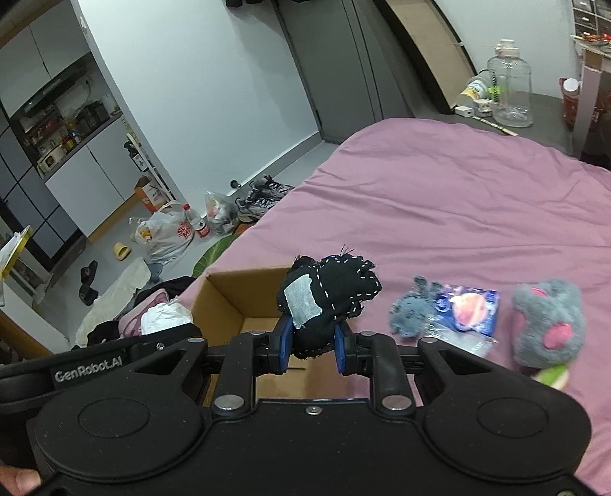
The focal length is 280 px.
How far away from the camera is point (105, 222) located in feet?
6.363

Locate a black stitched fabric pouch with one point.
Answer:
(330, 301)

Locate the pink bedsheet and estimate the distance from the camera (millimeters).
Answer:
(458, 198), 391 millimeters

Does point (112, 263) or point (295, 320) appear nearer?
point (295, 320)

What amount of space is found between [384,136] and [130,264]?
1520 millimetres

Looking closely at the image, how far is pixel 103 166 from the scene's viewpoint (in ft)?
5.805

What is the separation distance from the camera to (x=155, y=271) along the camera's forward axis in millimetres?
1299

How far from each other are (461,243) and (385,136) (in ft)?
1.123

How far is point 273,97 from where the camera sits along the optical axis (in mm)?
1369

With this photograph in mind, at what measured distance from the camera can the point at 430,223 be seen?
0.378m

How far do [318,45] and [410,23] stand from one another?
732mm

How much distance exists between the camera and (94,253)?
5.841 feet

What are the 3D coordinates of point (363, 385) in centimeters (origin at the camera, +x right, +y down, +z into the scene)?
(5.0, 13.5, 26.5)

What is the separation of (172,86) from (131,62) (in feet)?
0.791

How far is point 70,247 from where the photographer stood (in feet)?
6.875

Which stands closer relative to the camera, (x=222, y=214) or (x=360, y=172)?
(x=360, y=172)

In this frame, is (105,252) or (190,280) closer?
(190,280)

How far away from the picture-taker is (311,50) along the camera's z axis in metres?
1.226

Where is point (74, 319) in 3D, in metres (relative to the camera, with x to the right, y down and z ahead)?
(-1.550, 0.436, 1.316)
